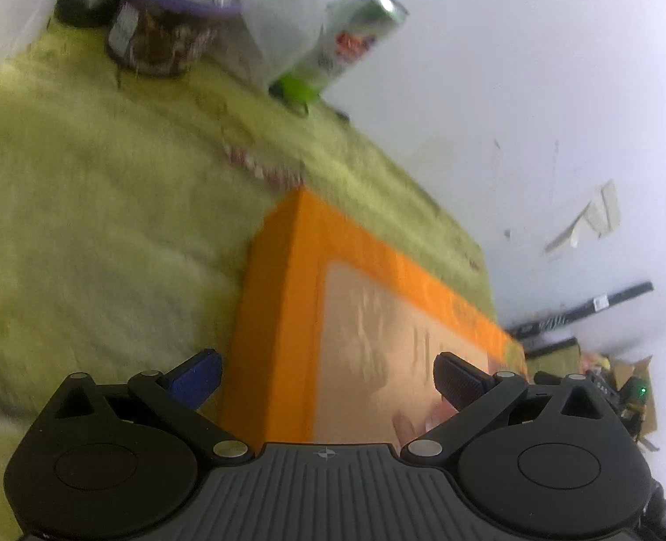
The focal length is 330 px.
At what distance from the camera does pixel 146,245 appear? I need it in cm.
Around 16.9 cm.
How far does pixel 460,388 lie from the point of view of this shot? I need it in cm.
Around 11.3 cm.
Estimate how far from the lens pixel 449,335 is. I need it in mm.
Around 255 mm.
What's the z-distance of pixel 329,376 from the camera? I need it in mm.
Around 150 mm.
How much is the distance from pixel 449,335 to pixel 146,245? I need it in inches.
Around 9.1 in.
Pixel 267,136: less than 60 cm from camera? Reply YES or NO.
YES.
